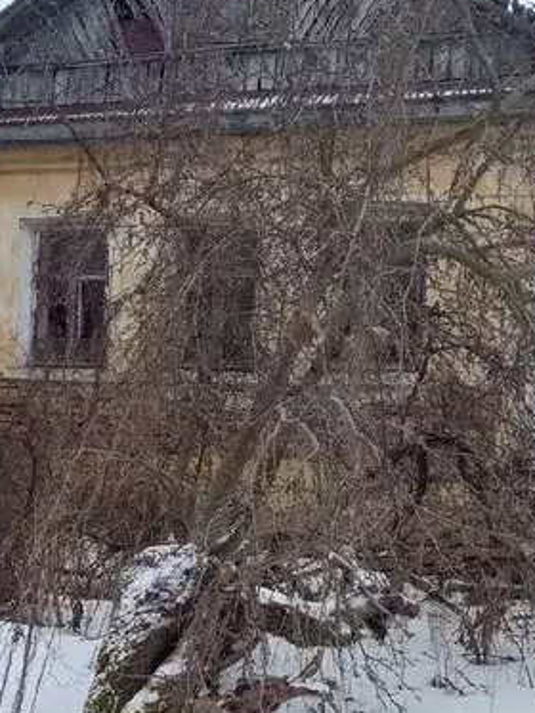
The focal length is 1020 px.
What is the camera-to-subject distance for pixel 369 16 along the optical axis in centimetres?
440

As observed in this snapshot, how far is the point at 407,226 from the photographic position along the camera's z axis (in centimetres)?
417

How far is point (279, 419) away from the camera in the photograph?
11.2ft

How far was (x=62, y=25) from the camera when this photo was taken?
958 centimetres

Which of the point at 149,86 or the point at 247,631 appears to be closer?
the point at 247,631

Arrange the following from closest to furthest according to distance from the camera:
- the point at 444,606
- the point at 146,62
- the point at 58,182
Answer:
the point at 444,606
the point at 146,62
the point at 58,182

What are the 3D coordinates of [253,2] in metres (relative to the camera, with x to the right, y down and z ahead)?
(-0.07, -1.69, 5.01)

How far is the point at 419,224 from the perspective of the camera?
13.6ft

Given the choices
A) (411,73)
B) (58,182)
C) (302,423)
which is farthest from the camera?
(58,182)

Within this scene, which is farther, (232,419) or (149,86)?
(149,86)

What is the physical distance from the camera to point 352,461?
10.7ft

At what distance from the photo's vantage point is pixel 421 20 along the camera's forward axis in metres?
4.09

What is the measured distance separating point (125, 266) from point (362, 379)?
1.74 metres

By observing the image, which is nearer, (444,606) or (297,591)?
(297,591)

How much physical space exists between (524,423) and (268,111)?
70.1 inches

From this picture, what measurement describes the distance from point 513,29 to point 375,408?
210 cm

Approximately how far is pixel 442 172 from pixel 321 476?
203 cm

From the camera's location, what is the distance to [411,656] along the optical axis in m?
5.45

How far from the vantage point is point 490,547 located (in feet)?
15.2

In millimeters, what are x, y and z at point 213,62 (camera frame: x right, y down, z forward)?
(-269, -1437, 5076)

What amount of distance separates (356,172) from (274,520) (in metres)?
1.46

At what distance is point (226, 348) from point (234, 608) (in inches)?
53.0

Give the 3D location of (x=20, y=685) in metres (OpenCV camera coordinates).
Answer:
(-0.91, 1.21, 3.65)
